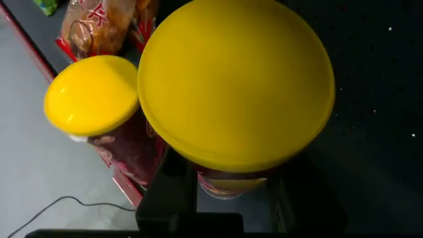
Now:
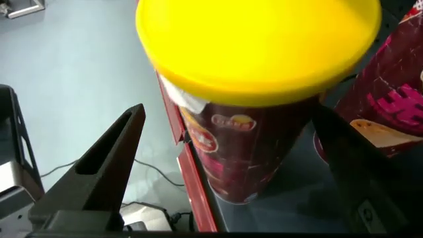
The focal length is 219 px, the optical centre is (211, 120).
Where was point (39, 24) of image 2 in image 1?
out of view
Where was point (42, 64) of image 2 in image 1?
out of view
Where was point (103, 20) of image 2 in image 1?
out of view
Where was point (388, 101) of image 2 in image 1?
hidden
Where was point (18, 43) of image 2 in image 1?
out of view
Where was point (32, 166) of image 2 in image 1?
out of view
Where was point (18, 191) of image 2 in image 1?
out of view
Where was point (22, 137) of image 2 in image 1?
out of view
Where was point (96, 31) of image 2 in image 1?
out of view
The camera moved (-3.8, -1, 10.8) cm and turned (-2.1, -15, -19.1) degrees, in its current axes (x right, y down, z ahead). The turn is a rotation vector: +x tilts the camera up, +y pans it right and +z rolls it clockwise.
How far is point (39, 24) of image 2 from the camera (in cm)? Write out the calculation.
Match in image 1: out of view, so can't triangulate
Depth by eye ≈ 186.7 cm
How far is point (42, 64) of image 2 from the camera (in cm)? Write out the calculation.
Match in image 1: out of view, so can't triangulate
Depth by eye ≈ 163.3 cm
